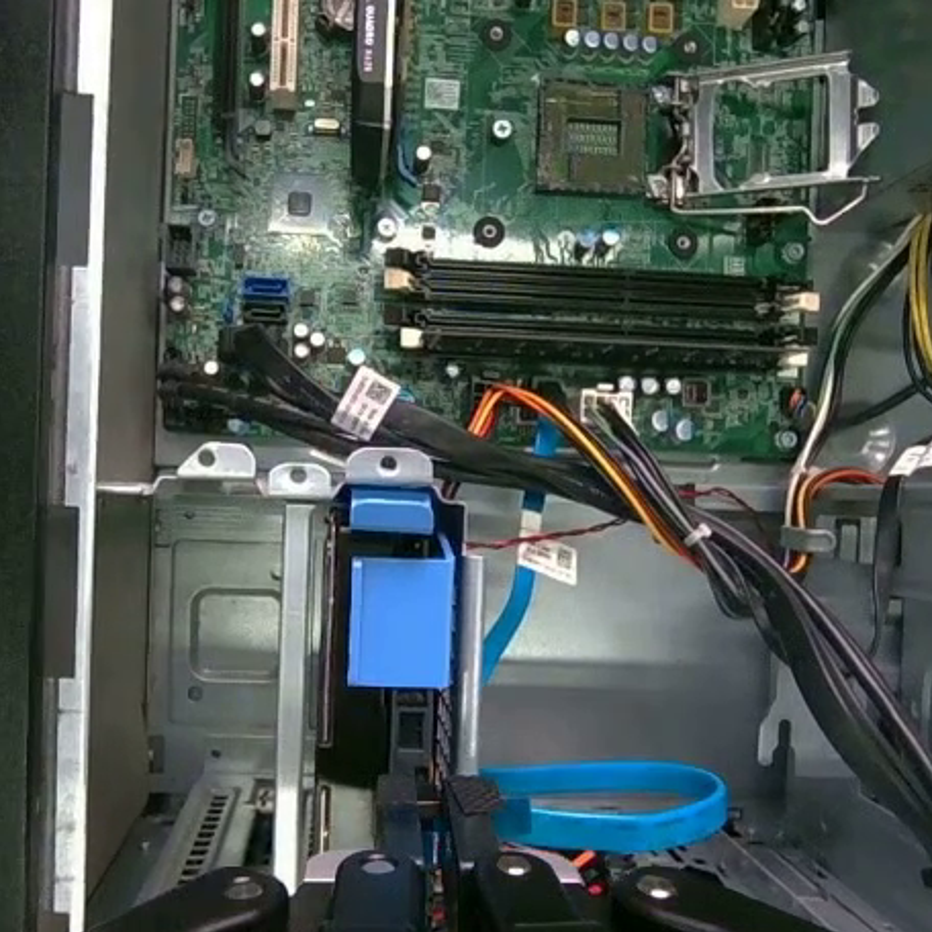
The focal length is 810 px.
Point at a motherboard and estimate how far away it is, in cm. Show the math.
Pixel: (417, 189)
Edge pixels: (164, 225), (808, 230)
Span in pixels = √((808 − 164)² + (230 − 225)²) = 644 px
Physical span ≈ 24.5 cm
Distance = focal length × physical span ÷ span in pixels = 810 × 24.5 ÷ 644 = 30.8 cm
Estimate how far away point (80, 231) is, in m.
0.15
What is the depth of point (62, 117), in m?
0.15
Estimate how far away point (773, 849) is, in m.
0.31
